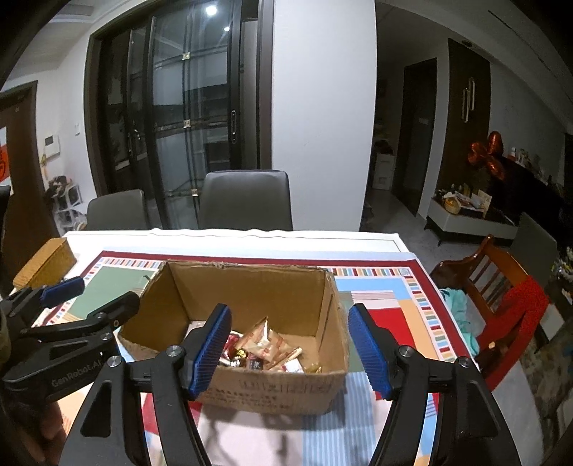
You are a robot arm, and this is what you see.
Input: Depth of the spot at pixel x=442, y=238 from the viewer?
Output: Roughly 192 centimetres
Input: please estimate depth for the spot at pixel x=299, y=317
Output: Roughly 32 centimetres
Input: Compute the norm of the vector from the spot at pixel x=205, y=257 to the spot at pixel x=299, y=317.
Output: Roughly 33 centimetres
Input: please estimate depth for the spot at pixel x=287, y=160
Output: Roughly 124 centimetres
Input: What's the z-distance of the spot at pixel x=205, y=257 from the camera?
Output: Roughly 54 centimetres
Input: What's the spatial distance between the spot at pixel x=442, y=238 and the spot at pixel x=287, y=160?
Output: Roughly 181 centimetres
Input: How far does the camera sit from the spot at pixel x=397, y=150?
Output: Roughly 286 centimetres
